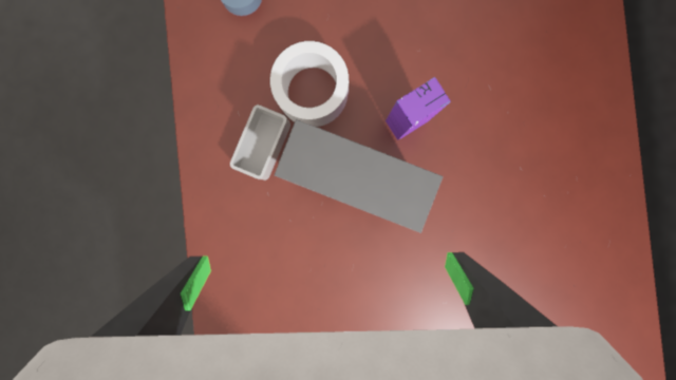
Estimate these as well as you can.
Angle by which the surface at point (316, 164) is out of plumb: 90 degrees
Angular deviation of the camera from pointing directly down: 1 degree
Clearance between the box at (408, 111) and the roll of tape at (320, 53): 0.065 metres
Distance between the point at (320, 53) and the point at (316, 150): 0.162 metres
